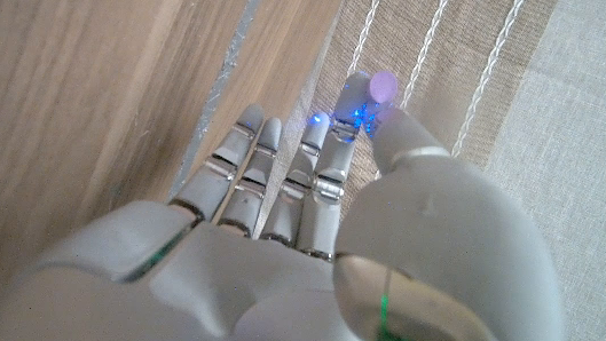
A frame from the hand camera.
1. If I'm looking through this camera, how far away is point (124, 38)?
144 mm
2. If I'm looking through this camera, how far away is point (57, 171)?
135 mm
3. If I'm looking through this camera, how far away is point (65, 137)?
133 mm
